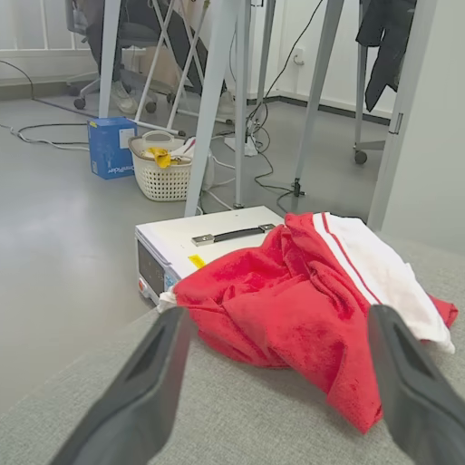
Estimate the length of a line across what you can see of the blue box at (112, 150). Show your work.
True span ≈ 18.9 cm
Endpoints: (112, 117), (112, 178)
Apparent span = 178 − 117 = 61 px
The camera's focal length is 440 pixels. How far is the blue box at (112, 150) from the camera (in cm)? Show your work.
Depth = focal length × true span / apparent span = 440 × 18.9 / 61 = 136.3 cm
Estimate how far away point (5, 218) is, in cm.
118.5
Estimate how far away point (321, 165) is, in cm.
186.1
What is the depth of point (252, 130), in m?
1.91
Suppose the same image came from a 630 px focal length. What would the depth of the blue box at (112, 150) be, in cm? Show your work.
Depth = focal length × true span / apparent span = 630 × 18.9 / 61 = 195.2 cm
